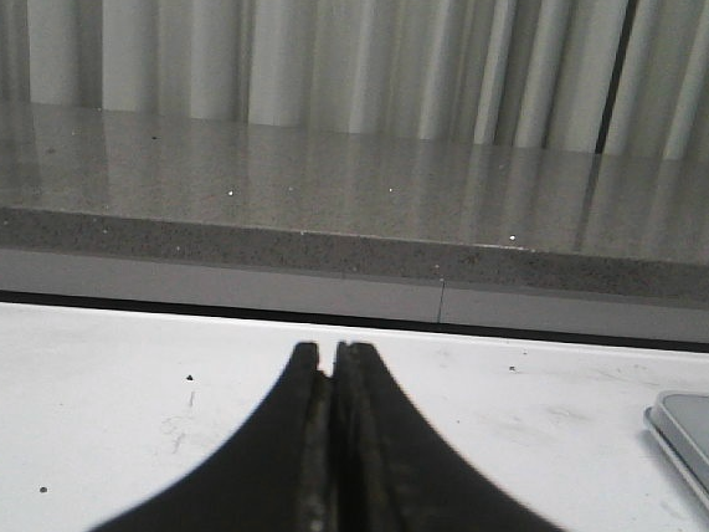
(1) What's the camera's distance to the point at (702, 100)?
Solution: 117.2 centimeters.
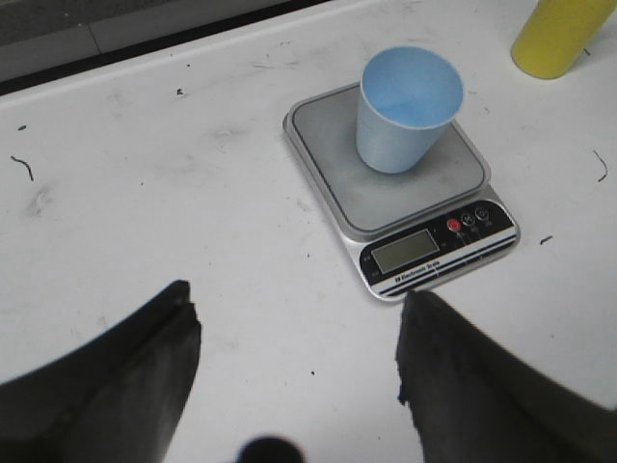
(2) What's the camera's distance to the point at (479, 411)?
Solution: 8.1 centimeters.
